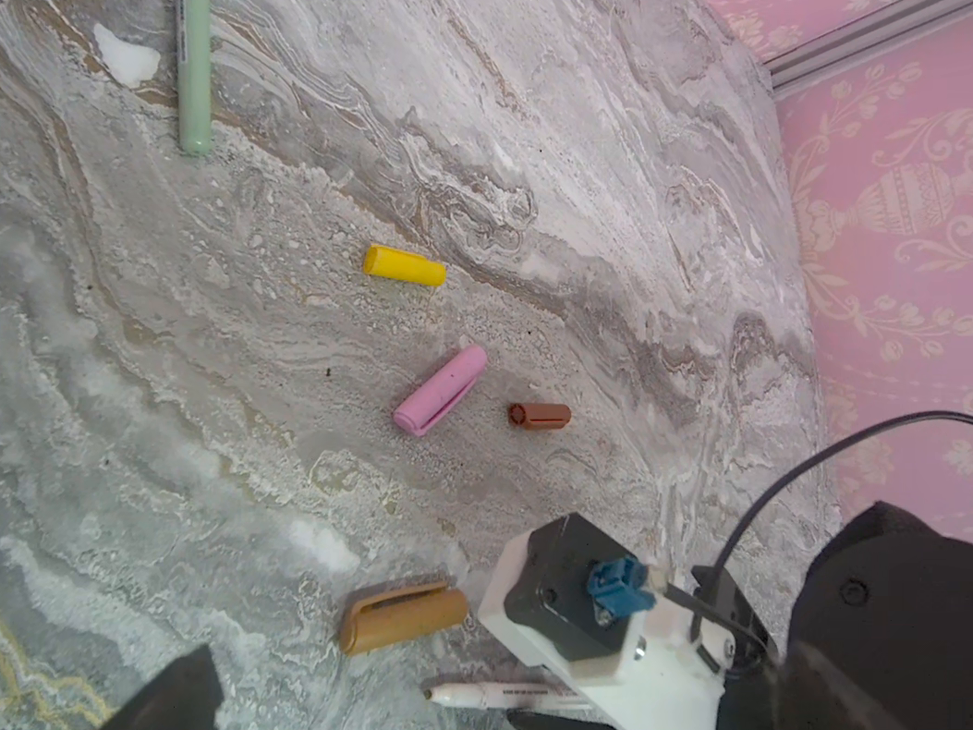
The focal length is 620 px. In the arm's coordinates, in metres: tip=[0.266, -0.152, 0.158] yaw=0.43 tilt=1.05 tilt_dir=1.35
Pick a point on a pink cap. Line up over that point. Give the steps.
Pink cap: at (441, 390)
Going straight down, the gripper lands at: (138, 610)
Error right in the image ≈ 0.109 m
Error up in the image ≈ 0.078 m
Image right, in the arm's axes = (cos(yaw), sin(yaw)) = (cos(0.43), sin(0.43)) = (0.909, 0.417)
Image up, in the arm's axes = (-sin(yaw), cos(yaw)) = (-0.417, 0.909)
Move = error right · image right + error up · image up = 0.109 · (0.909, 0.417) + 0.078 · (-0.417, 0.909) = (0.067, 0.116) m
New position = tip + move = (0.266, -0.152) + (0.067, 0.116) = (0.333, -0.036) m
Length of the move = √(0.067² + 0.116²) = 0.134 m
Lined up before the move (within 0.02 m)? 0.134 ≥ 0.02, so no
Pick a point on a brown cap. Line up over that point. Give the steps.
Brown cap: at (542, 418)
Going straight down, the gripper lands at: (138, 610)
Error right in the image ≈ 0.183 m
Error up in the image ≈ 0.075 m
Image right, in the arm's axes = (cos(yaw), sin(yaw)) = (cos(0.43), sin(0.43)) = (0.909, 0.417)
Image up, in the arm's axes = (-sin(yaw), cos(yaw)) = (-0.417, 0.909)
Move = error right · image right + error up · image up = 0.183 · (0.909, 0.417) + 0.075 · (-0.417, 0.909) = (0.135, 0.144) m
New position = tip + move = (0.266, -0.152) + (0.135, 0.144) = (0.401, -0.008) m
Length of the move = √(0.135² + 0.144²) = 0.197 m
Lined up before the move (within 0.02 m)? 0.197 ≥ 0.02, so no
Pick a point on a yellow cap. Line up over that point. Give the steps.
Yellow cap: at (404, 265)
Going straight down, the gripper lands at: (138, 610)
Error right in the image ≈ 0.086 m
Error up in the image ≈ 0.127 m
Image right, in the arm's axes = (cos(yaw), sin(yaw)) = (cos(0.43), sin(0.43)) = (0.909, 0.417)
Image up, in the arm's axes = (-sin(yaw), cos(yaw)) = (-0.417, 0.909)
Move = error right · image right + error up · image up = 0.086 · (0.909, 0.417) + 0.127 · (-0.417, 0.909) = (0.025, 0.151) m
New position = tip + move = (0.266, -0.152) + (0.025, 0.151) = (0.291, -0.001) m
Length of the move = √(0.025² + 0.151²) = 0.153 m
Lined up before the move (within 0.02 m)? 0.153 ≥ 0.02, so no
